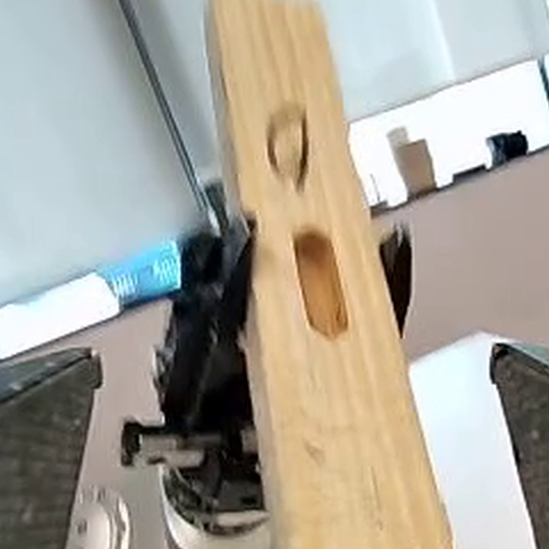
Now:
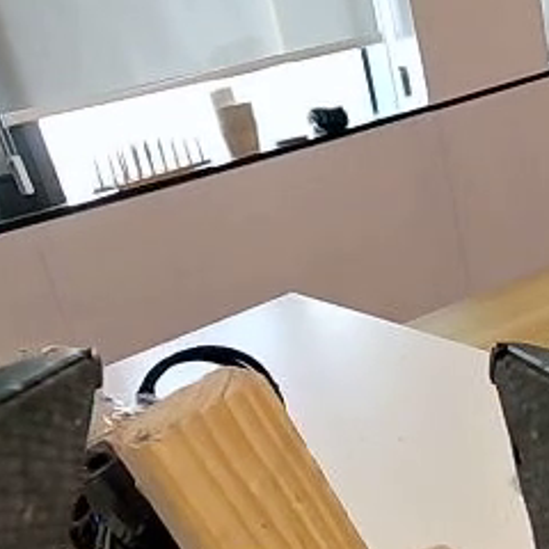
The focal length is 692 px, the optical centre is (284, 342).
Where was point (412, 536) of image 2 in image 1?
out of view
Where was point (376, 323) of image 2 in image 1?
out of view
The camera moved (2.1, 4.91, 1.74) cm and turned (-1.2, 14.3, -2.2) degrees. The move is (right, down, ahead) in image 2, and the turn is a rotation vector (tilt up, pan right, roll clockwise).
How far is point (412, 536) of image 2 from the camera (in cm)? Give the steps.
Match in image 1: out of view, so can't triangulate
Depth by eye: about 47.9 cm
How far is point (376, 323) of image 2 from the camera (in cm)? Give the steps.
Match in image 1: out of view, so can't triangulate
Depth by eye: about 94.7 cm
